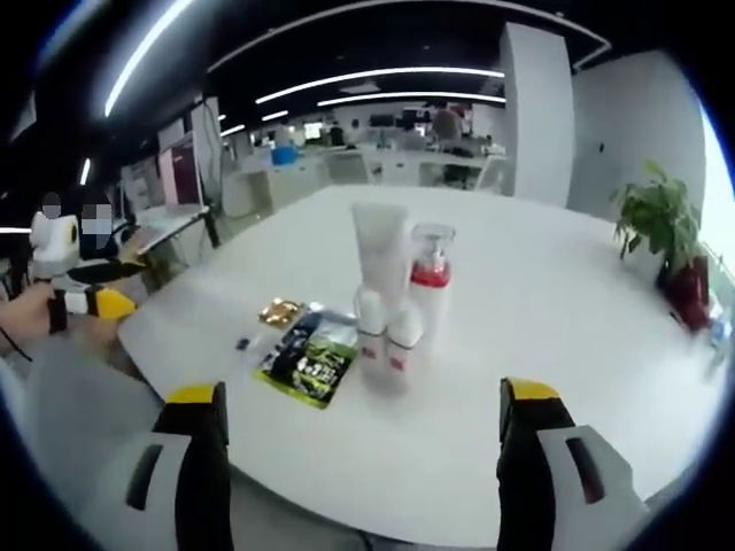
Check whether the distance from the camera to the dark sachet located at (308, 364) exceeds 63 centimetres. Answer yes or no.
No.

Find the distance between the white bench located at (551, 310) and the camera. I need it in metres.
0.328

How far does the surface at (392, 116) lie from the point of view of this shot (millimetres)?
3968

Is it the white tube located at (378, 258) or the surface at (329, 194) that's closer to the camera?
white tube located at (378, 258)

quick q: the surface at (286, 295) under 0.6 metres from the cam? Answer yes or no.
Yes.

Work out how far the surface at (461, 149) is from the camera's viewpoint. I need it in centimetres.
260.9

